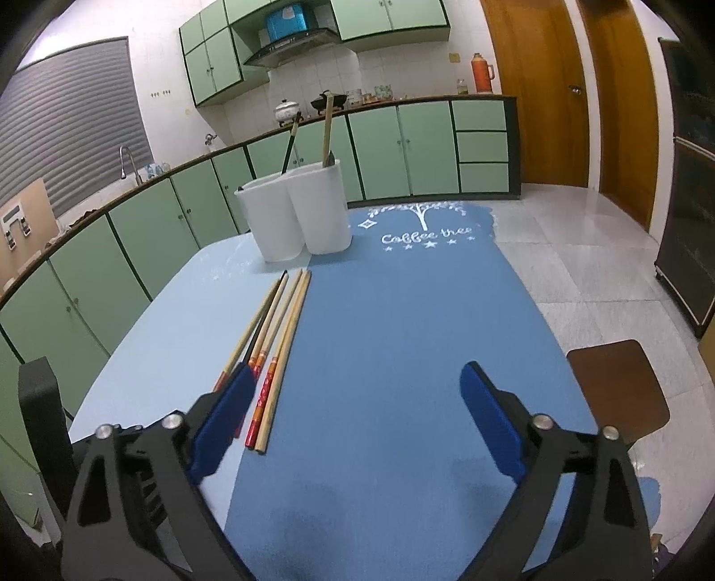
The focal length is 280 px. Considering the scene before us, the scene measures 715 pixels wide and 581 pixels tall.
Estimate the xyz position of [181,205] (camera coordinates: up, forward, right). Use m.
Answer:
(0.555, 1.416, -1.120)

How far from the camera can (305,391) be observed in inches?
8.15

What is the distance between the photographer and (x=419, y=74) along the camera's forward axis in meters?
1.70

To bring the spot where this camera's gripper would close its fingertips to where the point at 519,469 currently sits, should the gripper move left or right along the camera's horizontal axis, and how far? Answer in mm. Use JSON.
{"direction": "right", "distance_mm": 44}

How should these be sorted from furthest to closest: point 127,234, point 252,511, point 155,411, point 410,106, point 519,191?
1. point 519,191
2. point 410,106
3. point 127,234
4. point 155,411
5. point 252,511

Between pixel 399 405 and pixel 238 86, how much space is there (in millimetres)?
2735

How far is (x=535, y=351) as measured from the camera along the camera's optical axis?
0.19m

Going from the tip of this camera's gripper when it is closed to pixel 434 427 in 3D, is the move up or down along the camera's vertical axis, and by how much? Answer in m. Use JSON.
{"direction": "down", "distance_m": 0.053}

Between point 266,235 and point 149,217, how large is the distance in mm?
1404

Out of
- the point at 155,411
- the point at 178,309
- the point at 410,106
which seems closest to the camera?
the point at 155,411

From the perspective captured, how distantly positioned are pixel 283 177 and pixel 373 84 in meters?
2.23

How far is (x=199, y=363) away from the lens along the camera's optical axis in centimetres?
25.6

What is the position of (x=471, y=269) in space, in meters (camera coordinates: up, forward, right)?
(0.027, 0.293, 0.130)

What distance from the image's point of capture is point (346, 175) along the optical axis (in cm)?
195.0

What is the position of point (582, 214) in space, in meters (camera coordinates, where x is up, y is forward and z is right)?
(0.549, 1.381, 1.570)

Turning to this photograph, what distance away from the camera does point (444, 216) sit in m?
0.42

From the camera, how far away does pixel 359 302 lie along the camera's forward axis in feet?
0.94

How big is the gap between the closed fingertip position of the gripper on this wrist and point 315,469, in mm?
87

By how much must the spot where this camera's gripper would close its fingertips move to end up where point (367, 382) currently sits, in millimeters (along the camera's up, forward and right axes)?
(-33, 74, 6)

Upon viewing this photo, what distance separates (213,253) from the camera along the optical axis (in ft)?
1.67

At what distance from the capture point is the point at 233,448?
169 millimetres

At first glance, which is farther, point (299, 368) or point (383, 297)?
point (383, 297)

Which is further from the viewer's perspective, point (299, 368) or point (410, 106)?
point (410, 106)

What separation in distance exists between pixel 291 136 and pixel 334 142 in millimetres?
1692

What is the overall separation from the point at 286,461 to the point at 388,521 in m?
0.08

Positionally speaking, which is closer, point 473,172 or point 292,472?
point 292,472

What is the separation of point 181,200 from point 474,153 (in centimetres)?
196.7
